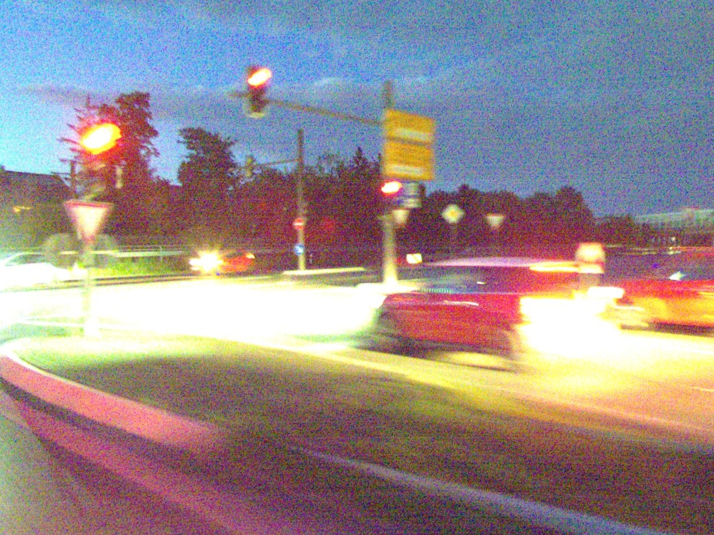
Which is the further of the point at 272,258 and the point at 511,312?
the point at 272,258

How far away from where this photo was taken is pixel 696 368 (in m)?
7.34

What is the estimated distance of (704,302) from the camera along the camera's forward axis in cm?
939

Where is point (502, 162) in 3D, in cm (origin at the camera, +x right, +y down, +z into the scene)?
(658, -460, 2650)

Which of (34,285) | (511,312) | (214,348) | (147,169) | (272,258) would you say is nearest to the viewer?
(511,312)

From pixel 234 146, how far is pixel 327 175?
37.5 ft

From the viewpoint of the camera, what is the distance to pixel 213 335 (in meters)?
11.9

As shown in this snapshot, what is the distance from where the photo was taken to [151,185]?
68.3 metres

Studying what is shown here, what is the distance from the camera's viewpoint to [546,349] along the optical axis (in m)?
7.24

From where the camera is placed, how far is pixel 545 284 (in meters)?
7.60

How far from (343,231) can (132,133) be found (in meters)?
26.4

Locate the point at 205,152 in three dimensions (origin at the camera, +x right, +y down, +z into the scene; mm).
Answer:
(-12463, -9372, 52027)

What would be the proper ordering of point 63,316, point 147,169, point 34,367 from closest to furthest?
point 34,367, point 63,316, point 147,169

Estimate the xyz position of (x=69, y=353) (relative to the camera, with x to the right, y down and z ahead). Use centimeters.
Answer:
(-405, 119, 912)

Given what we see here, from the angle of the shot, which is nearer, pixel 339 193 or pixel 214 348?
pixel 214 348

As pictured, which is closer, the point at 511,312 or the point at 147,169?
the point at 511,312

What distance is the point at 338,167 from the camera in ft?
205

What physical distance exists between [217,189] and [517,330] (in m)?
45.6

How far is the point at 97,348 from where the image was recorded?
9679 millimetres

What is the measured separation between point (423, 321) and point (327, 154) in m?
55.7

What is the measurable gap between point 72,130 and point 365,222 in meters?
32.1

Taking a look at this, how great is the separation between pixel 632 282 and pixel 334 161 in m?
53.1

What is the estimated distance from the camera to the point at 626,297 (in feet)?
34.4
